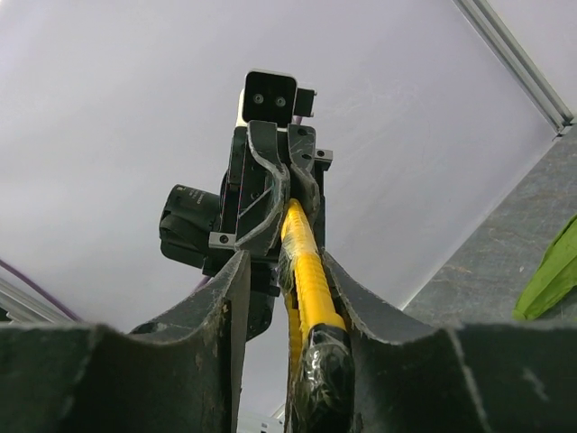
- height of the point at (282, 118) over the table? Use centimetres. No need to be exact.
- 47 centimeters
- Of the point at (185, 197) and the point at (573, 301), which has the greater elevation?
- The point at (185, 197)
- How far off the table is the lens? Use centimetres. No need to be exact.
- 48 centimeters
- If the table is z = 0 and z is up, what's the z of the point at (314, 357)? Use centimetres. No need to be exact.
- 44 centimeters
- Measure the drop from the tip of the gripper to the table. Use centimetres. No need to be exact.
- 44 centimeters
